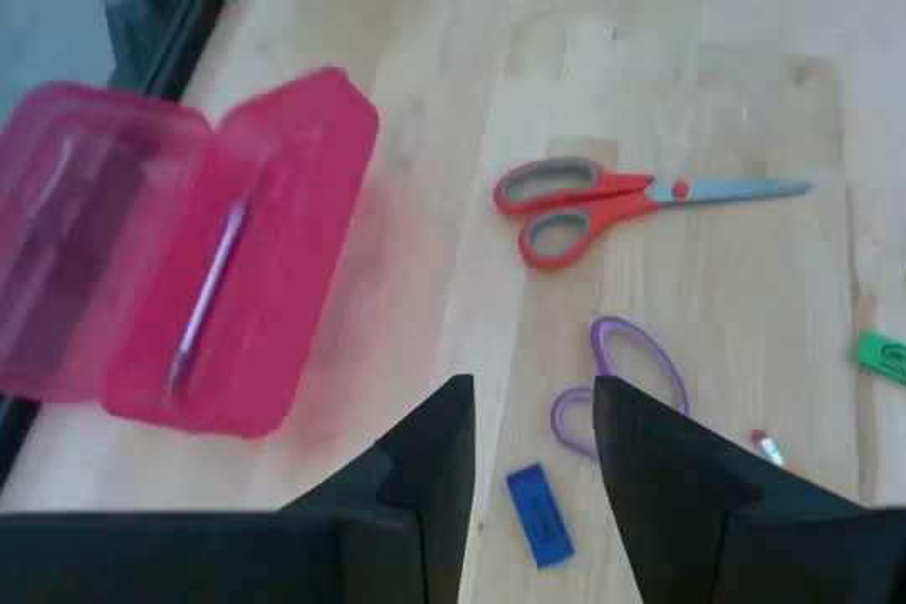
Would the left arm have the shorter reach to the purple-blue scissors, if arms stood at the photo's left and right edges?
no
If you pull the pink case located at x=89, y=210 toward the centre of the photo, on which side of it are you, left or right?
right
